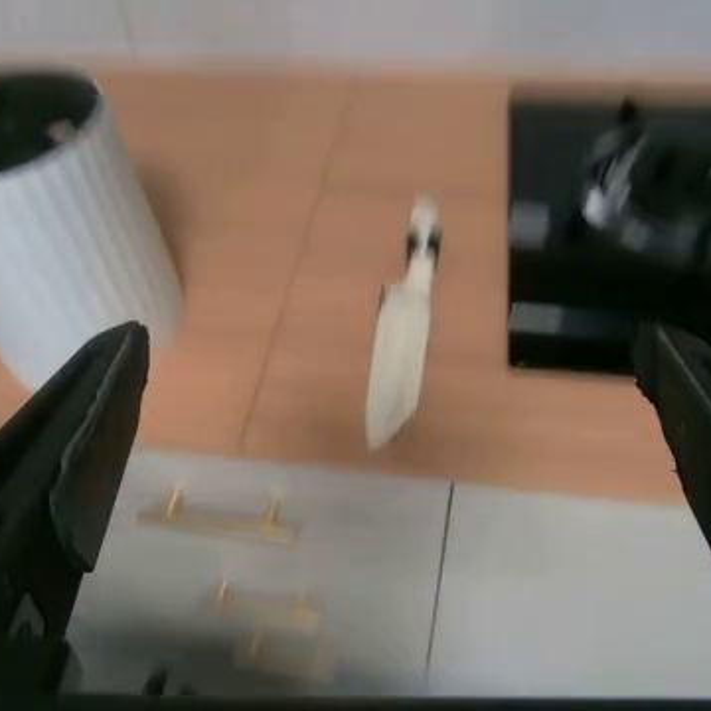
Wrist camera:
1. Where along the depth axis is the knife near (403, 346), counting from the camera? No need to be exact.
~47 centimetres
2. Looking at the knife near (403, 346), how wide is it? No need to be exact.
~4 centimetres
